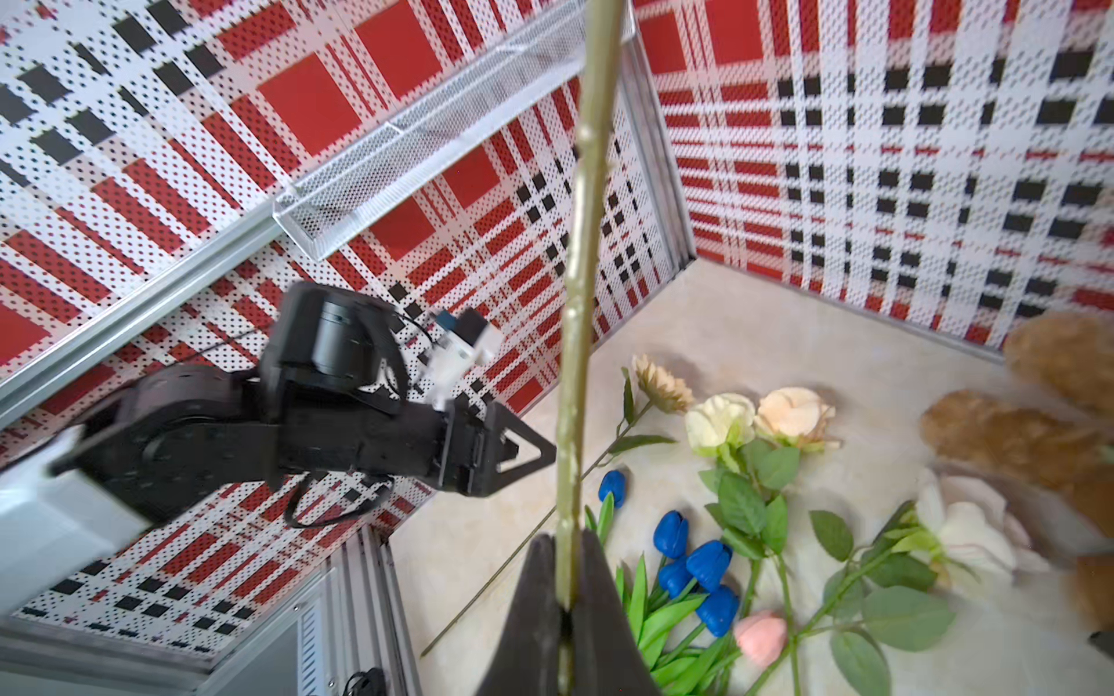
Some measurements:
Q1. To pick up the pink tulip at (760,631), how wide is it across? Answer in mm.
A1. 44mm

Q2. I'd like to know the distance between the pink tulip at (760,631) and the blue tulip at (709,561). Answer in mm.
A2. 60mm

